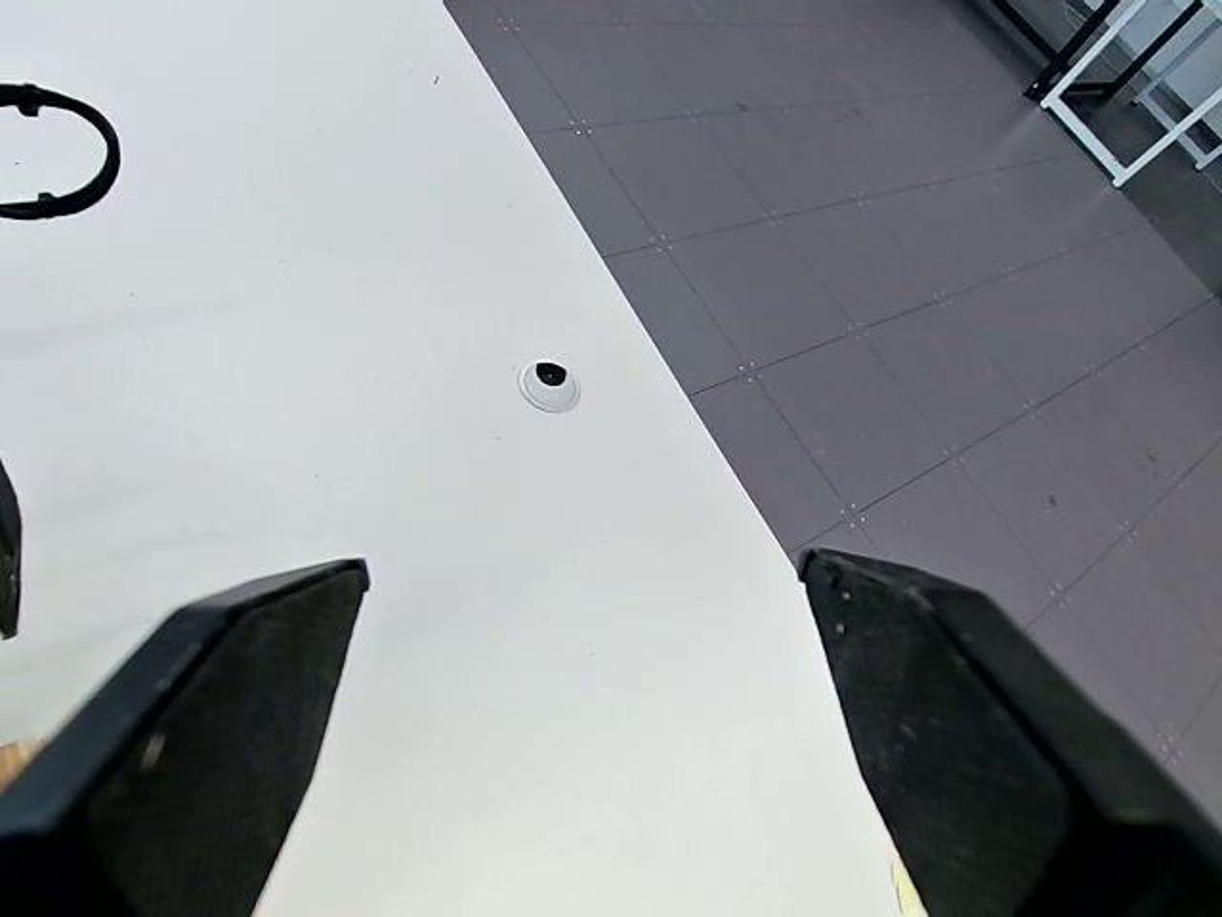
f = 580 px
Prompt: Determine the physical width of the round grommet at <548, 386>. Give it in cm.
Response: 5.4 cm.

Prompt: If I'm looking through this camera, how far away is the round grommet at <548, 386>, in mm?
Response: 518 mm.

